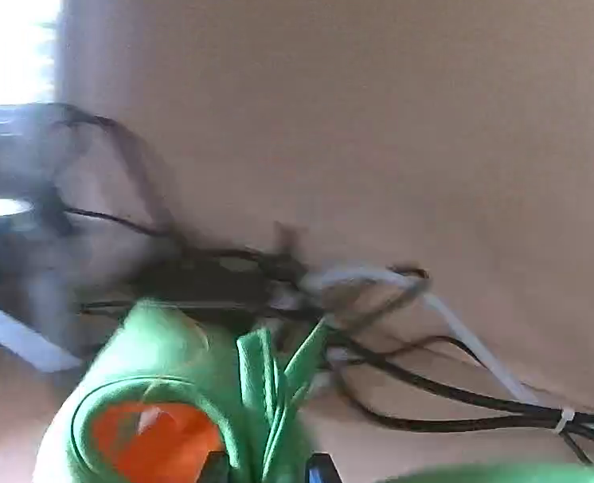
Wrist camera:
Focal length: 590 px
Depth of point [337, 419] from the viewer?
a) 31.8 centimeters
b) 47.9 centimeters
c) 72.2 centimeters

a)

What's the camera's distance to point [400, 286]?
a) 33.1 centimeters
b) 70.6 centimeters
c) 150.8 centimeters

a)

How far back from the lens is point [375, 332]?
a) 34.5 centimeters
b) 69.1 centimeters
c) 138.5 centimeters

a)

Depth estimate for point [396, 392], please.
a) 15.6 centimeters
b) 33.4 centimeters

b)

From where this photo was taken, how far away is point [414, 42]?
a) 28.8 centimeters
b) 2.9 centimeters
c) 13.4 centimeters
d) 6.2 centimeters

a)

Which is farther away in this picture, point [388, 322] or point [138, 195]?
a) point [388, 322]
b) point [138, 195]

b)

